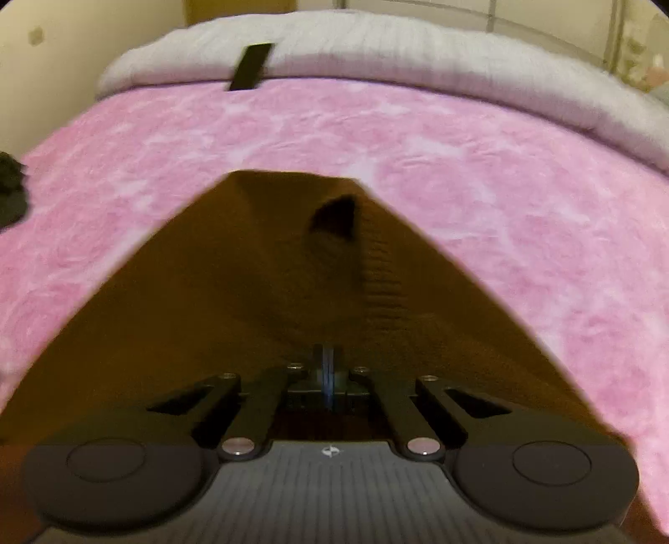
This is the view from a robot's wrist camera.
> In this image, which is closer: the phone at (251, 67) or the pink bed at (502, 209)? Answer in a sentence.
The phone at (251, 67) and the pink bed at (502, 209) differ in depth, and the closer of them is the pink bed.
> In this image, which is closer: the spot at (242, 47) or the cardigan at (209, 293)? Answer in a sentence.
The spot at (242, 47) and the cardigan at (209, 293) differ in depth, and the closer of them is the cardigan at (209, 293).
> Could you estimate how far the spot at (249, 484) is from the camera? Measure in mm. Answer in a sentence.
Seen from the camera, the spot at (249, 484) lies at a depth of 43 millimetres.
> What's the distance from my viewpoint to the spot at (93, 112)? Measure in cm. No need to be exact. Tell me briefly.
The depth of the spot at (93, 112) is 55 centimetres.
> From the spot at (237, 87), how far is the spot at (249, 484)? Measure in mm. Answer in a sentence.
Going straight from the spot at (237, 87) to the spot at (249, 484) covers 688 millimetres.
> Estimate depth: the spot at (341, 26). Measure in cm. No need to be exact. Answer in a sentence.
Along the camera's viewing axis, the spot at (341, 26) is 55 centimetres out.
